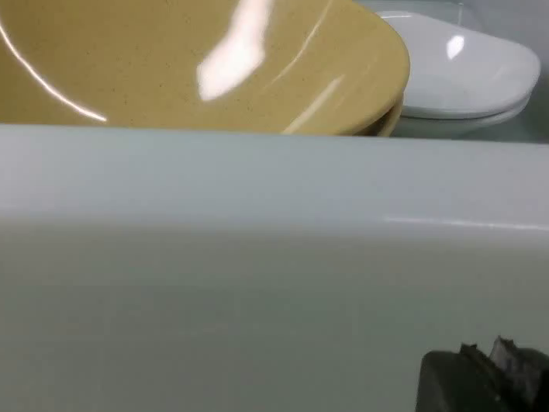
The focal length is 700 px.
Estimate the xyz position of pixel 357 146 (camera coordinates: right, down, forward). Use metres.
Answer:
(0.018, -0.013, 0.153)

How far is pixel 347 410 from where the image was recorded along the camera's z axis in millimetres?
199

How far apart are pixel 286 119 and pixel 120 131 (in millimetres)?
182

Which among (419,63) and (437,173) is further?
(419,63)

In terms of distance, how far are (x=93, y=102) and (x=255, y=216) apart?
235 mm

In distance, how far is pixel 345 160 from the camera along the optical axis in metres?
0.148

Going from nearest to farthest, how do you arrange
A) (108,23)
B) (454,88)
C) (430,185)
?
(430,185)
(108,23)
(454,88)

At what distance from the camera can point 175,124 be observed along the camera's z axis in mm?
353

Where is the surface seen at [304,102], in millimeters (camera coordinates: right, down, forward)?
(14, -48, 330)

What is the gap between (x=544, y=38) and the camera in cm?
46.5

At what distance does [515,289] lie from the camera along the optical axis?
0.491 feet

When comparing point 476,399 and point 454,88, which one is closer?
point 476,399

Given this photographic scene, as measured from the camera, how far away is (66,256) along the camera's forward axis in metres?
0.147

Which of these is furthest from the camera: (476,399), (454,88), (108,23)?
(454,88)

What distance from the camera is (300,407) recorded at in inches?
7.84

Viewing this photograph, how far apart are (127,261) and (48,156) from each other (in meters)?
0.028

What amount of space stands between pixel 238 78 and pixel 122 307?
215 mm

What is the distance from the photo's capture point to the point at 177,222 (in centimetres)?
14.3

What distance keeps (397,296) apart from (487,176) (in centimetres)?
3.1

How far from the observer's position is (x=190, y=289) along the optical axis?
0.156m

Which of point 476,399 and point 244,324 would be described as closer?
point 476,399

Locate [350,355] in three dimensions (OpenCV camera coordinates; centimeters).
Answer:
(1.9, 3.7, 17.5)

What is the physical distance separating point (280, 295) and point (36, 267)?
54mm
